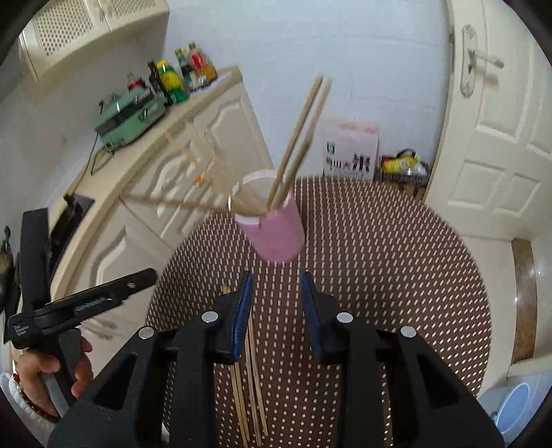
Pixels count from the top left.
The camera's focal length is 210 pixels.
Give an estimate of the distance between pixel [374, 123] and pixel [184, 140]. (in cm) Answer in a sentence.

Taking depth into account, pixel [374, 123] and pixel [184, 140] are 79.9 cm apart.

depth from camera for pixel [271, 150]
(in cm) Answer in a sentence.

From where the picture was taken, pixel [271, 150] is about 120.6 cm away.

From the camera, how far is pixel [374, 123] (cm)? Tell me briefly.

In camera coordinates, pixel [374, 123] has a depth of 81.1 cm.

Give me the range from the camera to pixel [345, 150]. (in cm) Tell me briefly.

The depth of pixel [345, 150] is 82.8 cm.

Report the depth value at pixel [372, 303]. (in cm) Tell me briefly.

The picture puts pixel [372, 303] at a depth of 23.6 cm.

